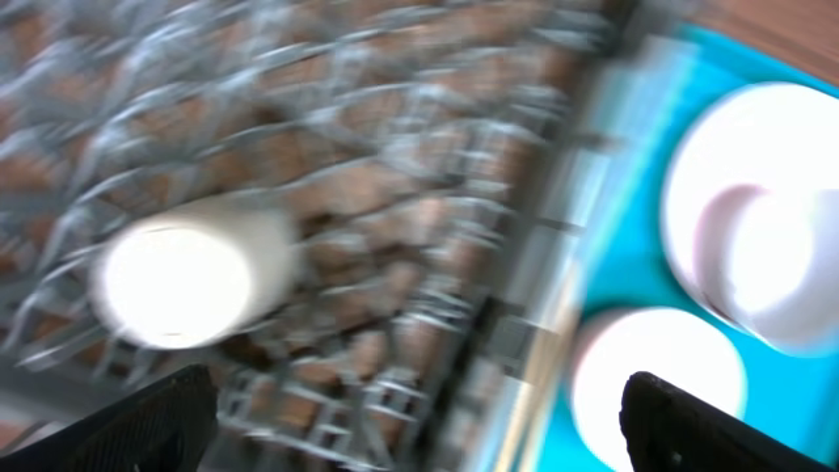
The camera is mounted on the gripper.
sensor-to-grey dishwasher rack at (395,157) distance: 28.4 cm
the white cup at (177,270) lateral displacement relative to the gripper: 9.8 cm left
viewer distance to the white cup at (177,270): 17.1 cm
lateral move to align with the grey dishwasher rack at (395,157): 1.7 cm left
